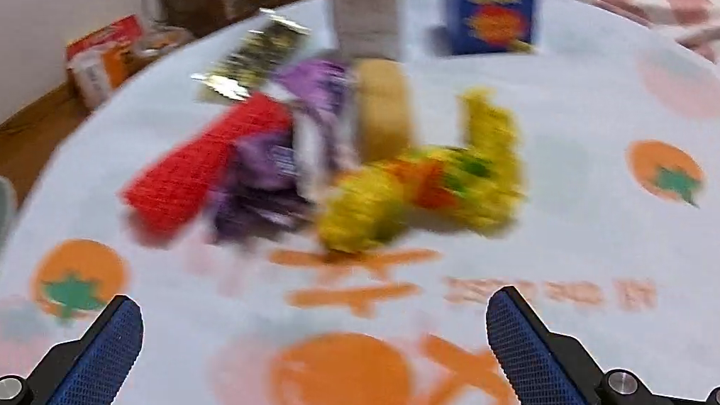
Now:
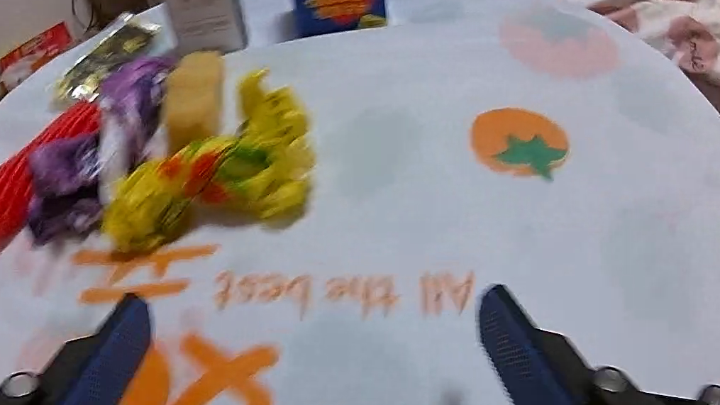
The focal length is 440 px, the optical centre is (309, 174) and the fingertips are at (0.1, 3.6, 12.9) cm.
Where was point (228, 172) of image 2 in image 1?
[452, 181]
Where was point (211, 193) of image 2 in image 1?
[430, 200]
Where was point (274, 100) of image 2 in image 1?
[493, 115]
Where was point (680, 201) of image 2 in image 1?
out of view
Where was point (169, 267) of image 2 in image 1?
[390, 270]
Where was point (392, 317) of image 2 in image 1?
[600, 317]
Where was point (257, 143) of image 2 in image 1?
[481, 155]
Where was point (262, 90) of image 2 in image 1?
[483, 105]
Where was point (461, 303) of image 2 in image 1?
[650, 307]
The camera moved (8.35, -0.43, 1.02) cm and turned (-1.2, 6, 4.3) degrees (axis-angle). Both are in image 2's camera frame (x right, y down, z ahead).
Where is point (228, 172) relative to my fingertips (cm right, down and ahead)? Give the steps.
Same point in image 1: (452, 181)
Lens distortion: small
Without the rotation = (452, 181) rotated by (1.2, -6, -4.3) degrees = (402, 163)
Disparity in x = 402 − 228 = 174 px
Pixels from centre = 402 − 309 = 93 px
Depth = (focal length × move right − pixels from centre × move ahead) / disparity = (440 × 8.35 − 93 × 1.02) / 174 = (3674 − 94.86) / 174 = 3579.14 / 174 = 20.6 cm
Right of the camera = (x − centre x) × depth / focal length = (228 − 309) × 20.6 / 440 = -3.8 cm
Down from the camera = (y − centre y) × depth / focal length = (172 − 174) × 20.6 / 440 = -0.1 cm
From the fingertips = (right, down, depth) − fingertips = (-3.8, -0.1, 20.6) − (0.1, 3.6, 12.9) = (-3.9, -3.7, 7.7) cm
Would the fingertips close on that exact spot? no
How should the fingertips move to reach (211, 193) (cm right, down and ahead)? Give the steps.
Same point in image 1: (430, 200)
Lens distortion: small
Without the rotation = (430, 200) rotated by (1.2, -6, -4.3) degrees = (383, 183)
Disparity in x = 383 − 211 = 172 px
Pixels from centre = 383 − 309 = 74 px
Depth = (focal length × move right − pixels from centre × move ahead) / disparity = (440 × 8.35 − 74 × 1.02) / 172 = (3674 − 75.48) / 172 = 3598.52 / 172 = 20.9 cm
Right of the camera = (x − centre x) × depth / focal length = (211 − 309) × 20.9 / 440 = -4.7 cm
Down from the camera = (y − centre y) × depth / focal length = (193 − 174) × 20.9 / 440 = 0.9 cm
From the fingertips = (right, down, depth) − fingertips = (-4.7, 0.9, 20.9) − (0.1, 3.6, 12.9) = (-4.8, -2.7, 8.0) cm
Would the fingertips close on that exact spot? no
